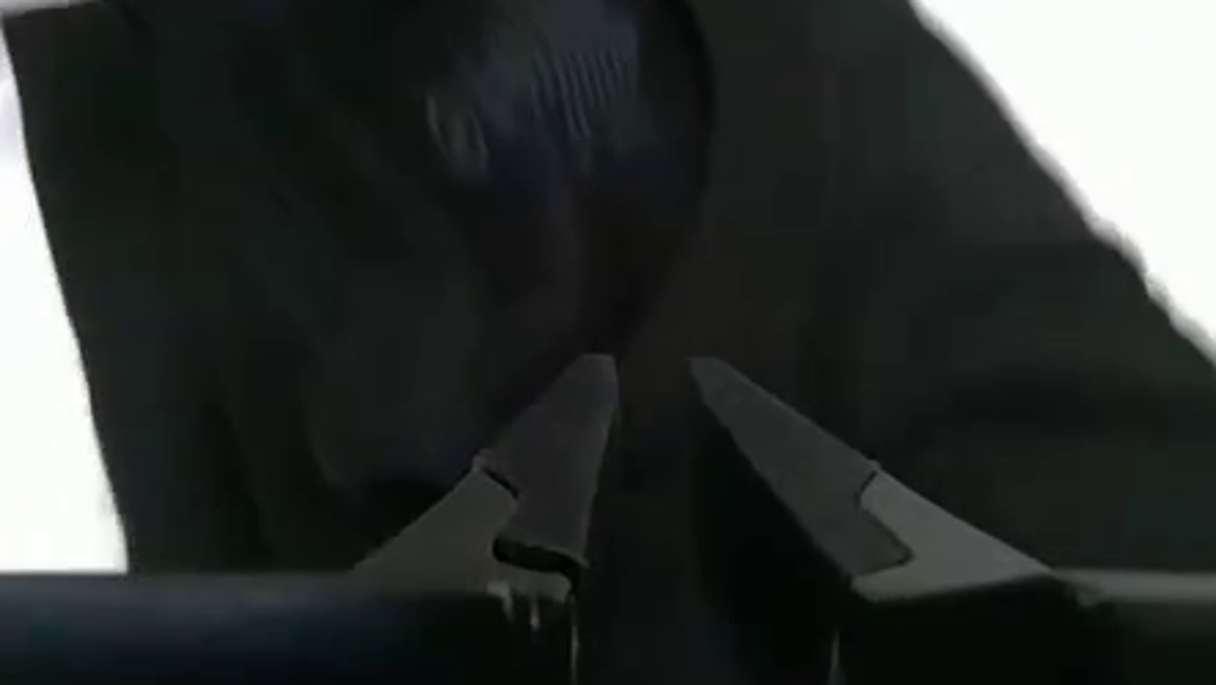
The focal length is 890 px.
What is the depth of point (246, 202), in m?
0.200
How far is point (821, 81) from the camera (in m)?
0.227
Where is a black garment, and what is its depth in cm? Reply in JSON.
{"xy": [898, 279], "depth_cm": 20.6}
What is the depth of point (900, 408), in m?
0.194
